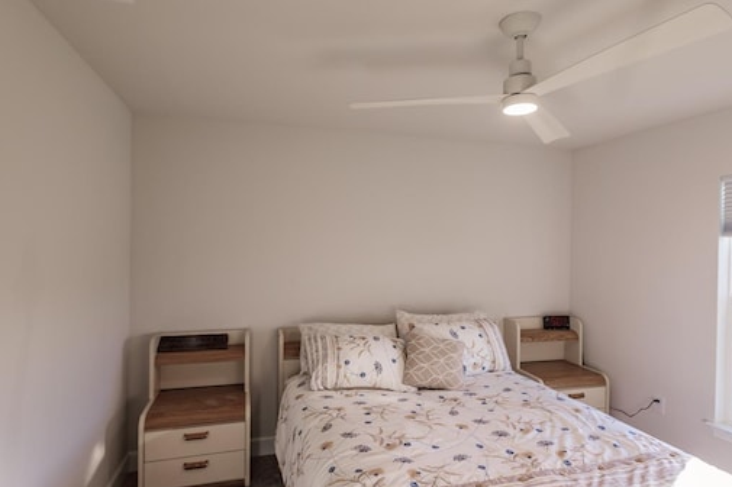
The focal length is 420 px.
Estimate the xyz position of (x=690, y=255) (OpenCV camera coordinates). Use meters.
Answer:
(2.06, 0.08, 2.65)

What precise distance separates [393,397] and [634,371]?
188 cm

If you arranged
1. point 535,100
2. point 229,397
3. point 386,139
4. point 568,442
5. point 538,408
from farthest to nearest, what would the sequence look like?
point 386,139, point 229,397, point 538,408, point 568,442, point 535,100

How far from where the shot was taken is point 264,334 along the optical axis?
9.79 feet

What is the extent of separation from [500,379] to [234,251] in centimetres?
201

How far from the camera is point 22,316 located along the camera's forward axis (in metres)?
1.51

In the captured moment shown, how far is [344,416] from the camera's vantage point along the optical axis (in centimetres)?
211

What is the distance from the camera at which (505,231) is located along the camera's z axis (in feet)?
11.5

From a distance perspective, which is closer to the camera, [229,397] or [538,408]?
[538,408]

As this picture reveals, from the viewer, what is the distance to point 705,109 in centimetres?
248

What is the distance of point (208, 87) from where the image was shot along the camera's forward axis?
230cm

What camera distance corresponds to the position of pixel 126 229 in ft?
8.86

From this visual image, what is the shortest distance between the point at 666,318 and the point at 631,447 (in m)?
1.35

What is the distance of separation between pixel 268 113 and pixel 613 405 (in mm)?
3310

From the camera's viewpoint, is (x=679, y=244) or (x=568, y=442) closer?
(x=568, y=442)

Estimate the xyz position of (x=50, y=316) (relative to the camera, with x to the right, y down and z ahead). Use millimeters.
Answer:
(-1277, 295, 1709)

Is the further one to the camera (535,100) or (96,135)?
(96,135)

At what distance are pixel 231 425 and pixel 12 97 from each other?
1930 mm

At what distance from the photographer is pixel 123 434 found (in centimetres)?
271

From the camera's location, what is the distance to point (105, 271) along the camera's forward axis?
7.64 feet

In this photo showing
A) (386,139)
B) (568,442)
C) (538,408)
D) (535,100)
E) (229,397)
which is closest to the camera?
(535,100)

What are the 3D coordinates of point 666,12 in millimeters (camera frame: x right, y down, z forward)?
(1081, -834, 1495)

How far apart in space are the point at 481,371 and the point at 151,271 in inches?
91.8
